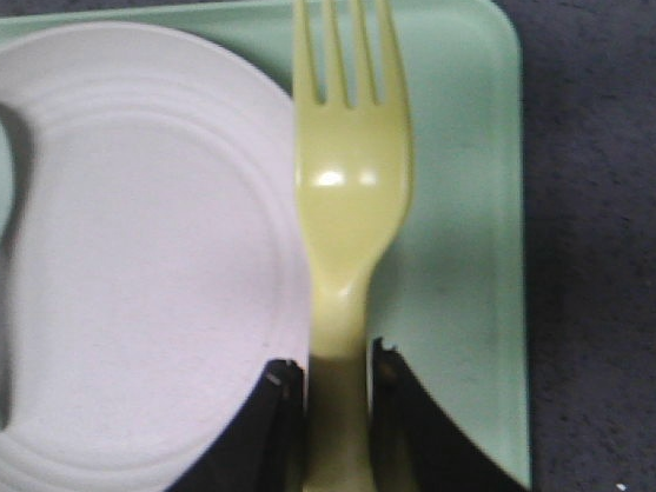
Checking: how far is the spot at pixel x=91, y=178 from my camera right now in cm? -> 27.1
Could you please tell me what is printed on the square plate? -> The plate is actually round, and no print is visible on it.
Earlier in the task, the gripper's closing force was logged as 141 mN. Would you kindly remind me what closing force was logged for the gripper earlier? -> It was 141 mN.
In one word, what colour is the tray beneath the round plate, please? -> Green
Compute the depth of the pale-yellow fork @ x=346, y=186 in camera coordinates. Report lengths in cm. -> 11.4
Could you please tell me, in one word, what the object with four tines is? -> Fork
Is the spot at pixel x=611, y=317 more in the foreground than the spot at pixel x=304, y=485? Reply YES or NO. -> NO
